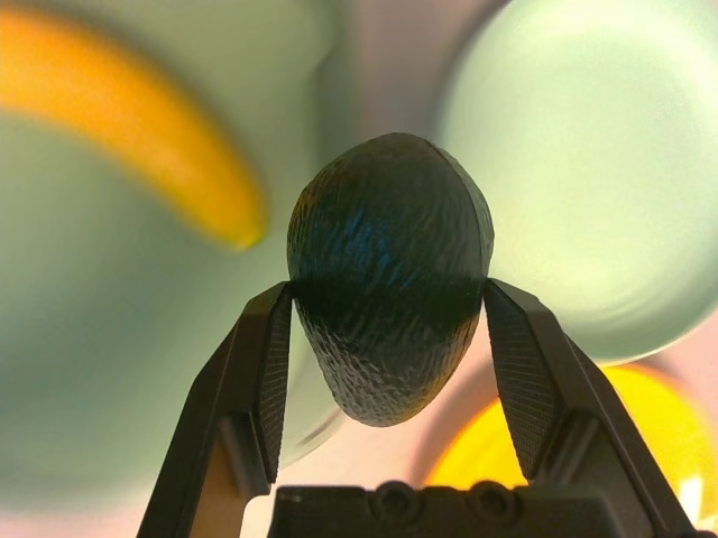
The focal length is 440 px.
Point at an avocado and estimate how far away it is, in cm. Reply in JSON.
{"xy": [389, 275], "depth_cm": 11.3}
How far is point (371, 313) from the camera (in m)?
0.118
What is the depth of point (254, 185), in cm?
20.0
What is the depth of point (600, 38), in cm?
20.9
